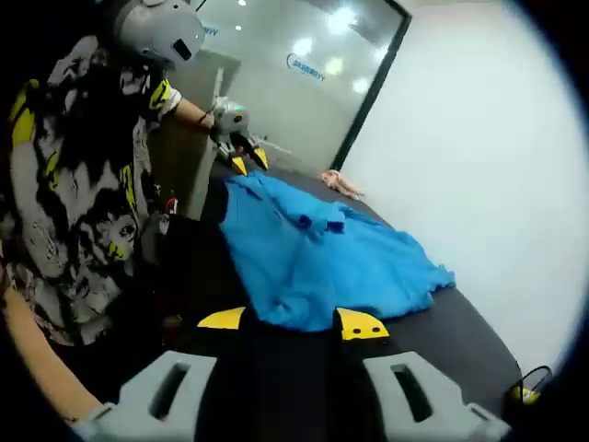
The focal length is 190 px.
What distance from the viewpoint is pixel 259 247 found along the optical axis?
0.196 meters

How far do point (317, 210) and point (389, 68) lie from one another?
4.087ft

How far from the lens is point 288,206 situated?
31.5 centimetres

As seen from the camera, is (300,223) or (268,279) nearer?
(268,279)

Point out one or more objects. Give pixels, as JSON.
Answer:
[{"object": "bench", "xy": [459, 331]}, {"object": "patterned shirt", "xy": [78, 184]}]

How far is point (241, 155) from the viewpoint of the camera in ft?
1.390

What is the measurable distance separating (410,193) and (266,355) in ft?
2.605

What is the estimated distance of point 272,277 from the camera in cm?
16.5

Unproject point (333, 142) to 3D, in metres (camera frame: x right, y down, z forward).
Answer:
(0.247, -0.480, 1.105)

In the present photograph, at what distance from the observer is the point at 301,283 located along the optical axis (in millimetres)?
171

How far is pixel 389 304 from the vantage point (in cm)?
18.0

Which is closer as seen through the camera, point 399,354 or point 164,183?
point 399,354

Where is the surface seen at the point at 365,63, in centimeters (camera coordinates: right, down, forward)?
(45.2, -98.1, 84.9)

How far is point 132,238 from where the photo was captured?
238 millimetres

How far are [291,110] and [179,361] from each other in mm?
1103

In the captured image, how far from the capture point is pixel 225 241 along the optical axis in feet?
0.583

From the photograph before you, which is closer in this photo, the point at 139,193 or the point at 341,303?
the point at 341,303

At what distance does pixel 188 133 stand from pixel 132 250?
0.864m
